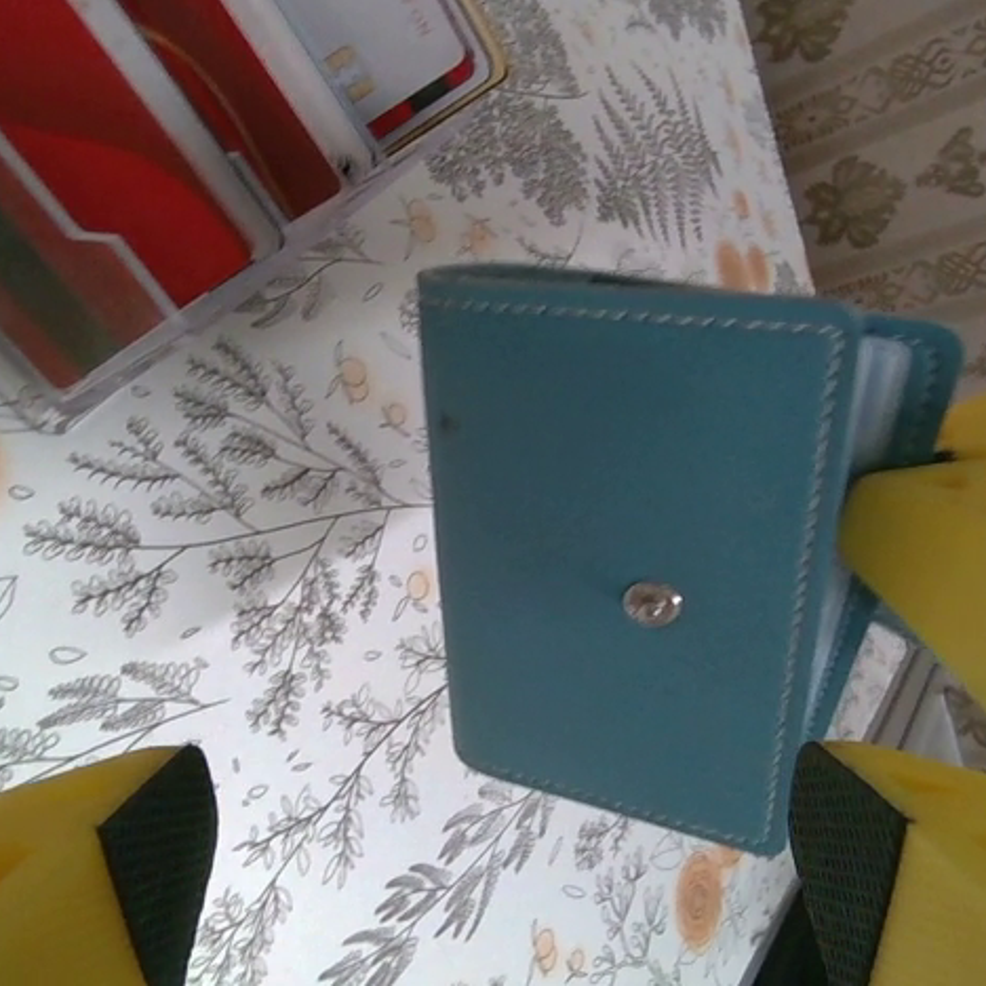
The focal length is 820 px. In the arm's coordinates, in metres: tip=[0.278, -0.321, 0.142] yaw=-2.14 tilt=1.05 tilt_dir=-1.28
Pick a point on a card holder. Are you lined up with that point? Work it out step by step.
Card holder: pixel (635, 432)
Going straight down, the gripper lands at: (62, 749)
Gap right in the picture ≈ 0.024 m
Gap up in the picture ≈ 0.046 m
Picture right, in the arm's axes = (cos(yaw), sin(yaw)) = (cos(-2.14), sin(-2.14)) = (-0.539, -0.842)
Picture up, in the arm's axes = (-sin(yaw), cos(yaw)) = (0.842, -0.539)
Move = gap right · picture right + gap up · picture up = 0.024 · (-0.539, -0.842) + 0.046 · (0.842, -0.539) = (0.026, -0.045) m
New position = tip + move = (0.278, -0.321) + (0.026, -0.045) = (0.304, -0.366) m
Distance to move = √(0.026² + (-0.045)²) = 0.052 m
Lined up (within 0.02 m)? 0.052 ≥ 0.02, so no
